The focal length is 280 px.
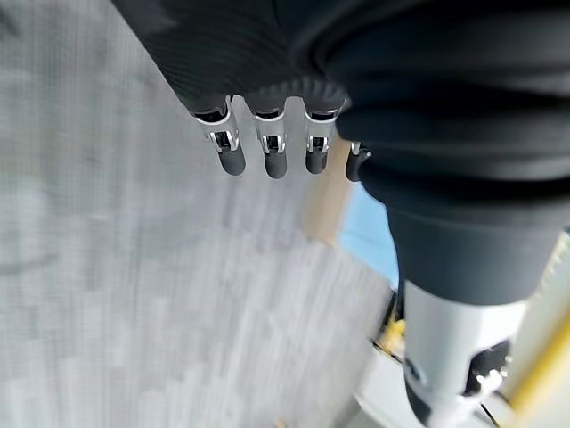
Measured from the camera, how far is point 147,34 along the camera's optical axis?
0.245ft

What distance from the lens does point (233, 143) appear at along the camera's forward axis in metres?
0.159

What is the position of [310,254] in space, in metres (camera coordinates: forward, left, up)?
(0.981, -0.068, -0.087)

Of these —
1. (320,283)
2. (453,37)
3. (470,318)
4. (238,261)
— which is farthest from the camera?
(320,283)

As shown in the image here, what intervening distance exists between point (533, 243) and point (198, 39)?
93mm

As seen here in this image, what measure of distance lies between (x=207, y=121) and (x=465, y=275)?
121 millimetres

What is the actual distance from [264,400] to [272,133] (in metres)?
1.218

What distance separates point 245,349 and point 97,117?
29.86 inches

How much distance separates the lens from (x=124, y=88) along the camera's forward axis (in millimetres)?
415

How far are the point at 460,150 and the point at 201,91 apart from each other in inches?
3.30

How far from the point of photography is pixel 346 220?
2.706ft

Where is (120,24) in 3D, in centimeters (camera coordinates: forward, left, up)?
(38.3, 23.5, 28.3)

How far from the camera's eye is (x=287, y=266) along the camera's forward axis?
2.979 ft

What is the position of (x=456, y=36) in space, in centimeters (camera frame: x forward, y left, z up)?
(4.3, -2.5, 3.0)

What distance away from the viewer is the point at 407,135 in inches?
2.13

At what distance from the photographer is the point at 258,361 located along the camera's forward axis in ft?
3.240

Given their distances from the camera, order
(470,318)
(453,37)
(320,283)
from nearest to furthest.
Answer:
(453,37) → (470,318) → (320,283)

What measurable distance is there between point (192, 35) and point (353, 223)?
76.7cm

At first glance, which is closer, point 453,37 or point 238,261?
point 453,37

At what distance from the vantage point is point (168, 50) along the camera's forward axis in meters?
0.079

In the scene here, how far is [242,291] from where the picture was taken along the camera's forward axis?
797 mm

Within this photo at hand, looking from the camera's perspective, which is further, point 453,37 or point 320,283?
point 320,283
